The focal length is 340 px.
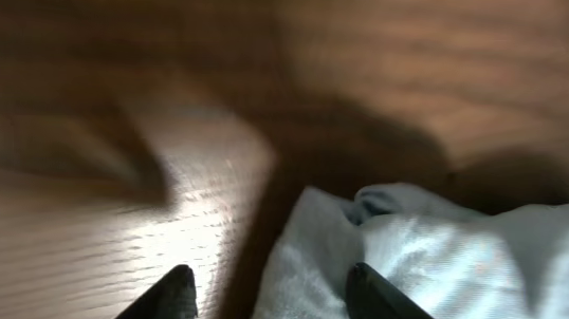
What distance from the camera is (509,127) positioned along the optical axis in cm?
15.6

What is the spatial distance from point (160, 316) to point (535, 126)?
17.7 cm

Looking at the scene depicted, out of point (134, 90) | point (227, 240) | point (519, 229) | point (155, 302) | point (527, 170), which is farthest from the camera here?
point (527, 170)

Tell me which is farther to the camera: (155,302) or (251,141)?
(251,141)

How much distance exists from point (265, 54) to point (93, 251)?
81 mm

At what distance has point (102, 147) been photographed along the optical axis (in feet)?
0.310

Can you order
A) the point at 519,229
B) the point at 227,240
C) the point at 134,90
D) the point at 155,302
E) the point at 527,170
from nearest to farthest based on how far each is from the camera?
the point at 155,302
the point at 134,90
the point at 227,240
the point at 519,229
the point at 527,170

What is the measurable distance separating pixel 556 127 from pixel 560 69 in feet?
0.098

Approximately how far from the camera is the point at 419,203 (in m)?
0.133

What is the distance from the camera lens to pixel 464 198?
162 millimetres

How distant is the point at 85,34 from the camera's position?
8.4cm

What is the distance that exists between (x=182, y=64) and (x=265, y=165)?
0.042 m

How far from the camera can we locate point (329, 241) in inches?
4.54

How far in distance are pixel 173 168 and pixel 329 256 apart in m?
0.058

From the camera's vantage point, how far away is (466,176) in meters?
0.157

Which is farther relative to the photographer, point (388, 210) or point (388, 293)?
point (388, 210)

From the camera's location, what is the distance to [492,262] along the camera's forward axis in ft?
0.461

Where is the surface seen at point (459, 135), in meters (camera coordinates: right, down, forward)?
(0.073, -0.010, 0.146)

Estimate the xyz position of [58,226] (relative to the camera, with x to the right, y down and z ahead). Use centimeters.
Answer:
(-6.6, 2.0, 9.8)

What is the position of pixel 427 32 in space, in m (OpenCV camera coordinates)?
(0.050, -0.045, 0.122)

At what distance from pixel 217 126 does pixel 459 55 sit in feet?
0.310

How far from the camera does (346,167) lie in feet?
0.424

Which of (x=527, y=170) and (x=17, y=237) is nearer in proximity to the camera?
(x=17, y=237)
